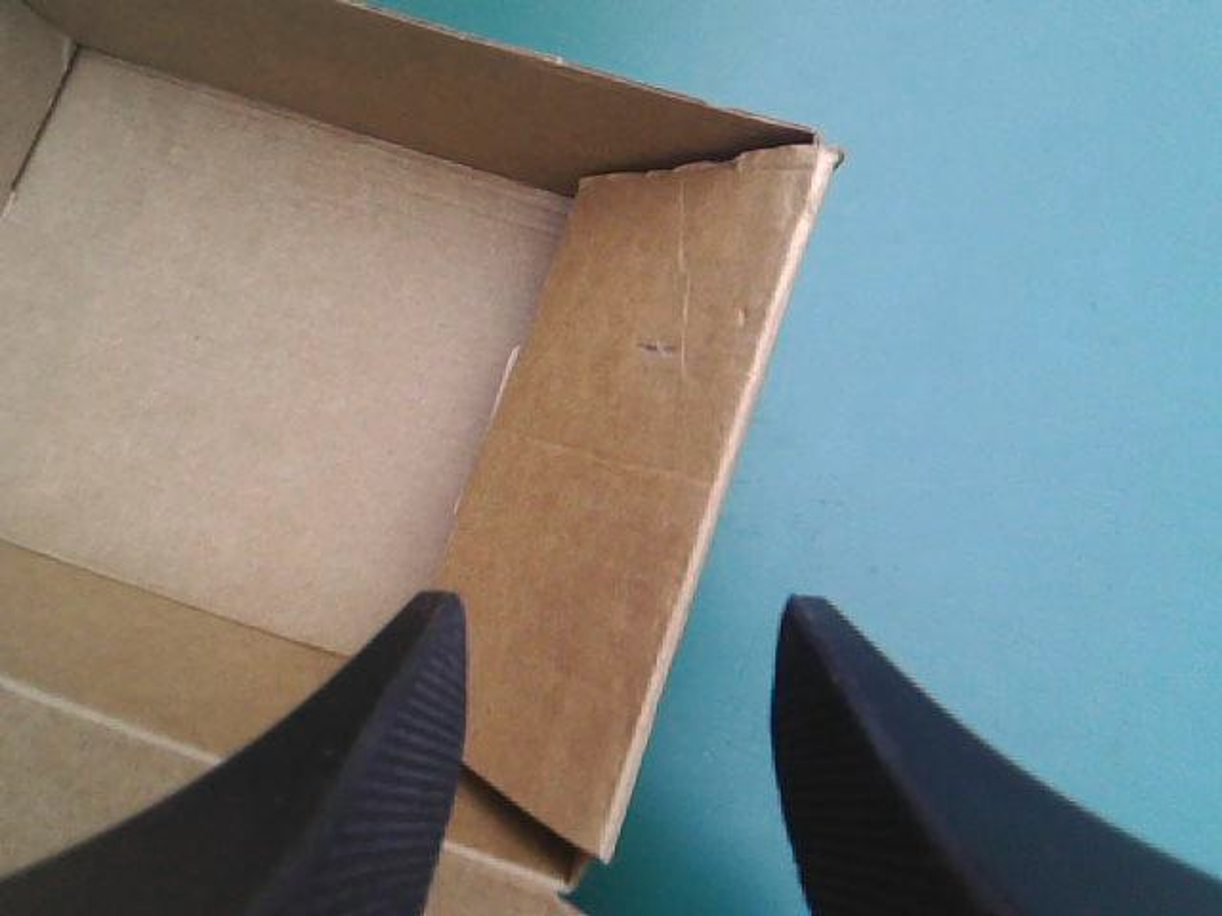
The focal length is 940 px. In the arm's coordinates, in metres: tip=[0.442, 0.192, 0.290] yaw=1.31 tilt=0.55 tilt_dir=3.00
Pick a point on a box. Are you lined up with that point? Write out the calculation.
Box: pixel (388, 306)
Where the gripper would land: (640, 631)
Error right in the image ≈ -0.092 m
Error up in the image ≈ 0.105 m
Image right, in the arm's axes = (cos(yaw), sin(yaw)) = (cos(1.31), sin(1.31)) = (0.258, 0.966)
Image up, in the arm's axes = (-sin(yaw), cos(yaw)) = (-0.966, 0.258)
Move = error right · image right + error up · image up = -0.092 · (0.258, 0.966) + 0.105 · (-0.966, 0.258) = (-0.125, -0.062) m
New position = tip + move = (0.442, 0.192) + (-0.125, -0.062) = (0.317, 0.130) m
Distance to move = √((-0.125)² + (-0.062)²) = 0.140 m
Lined up (within 0.02 m)? 0.140 ≥ 0.02, so no
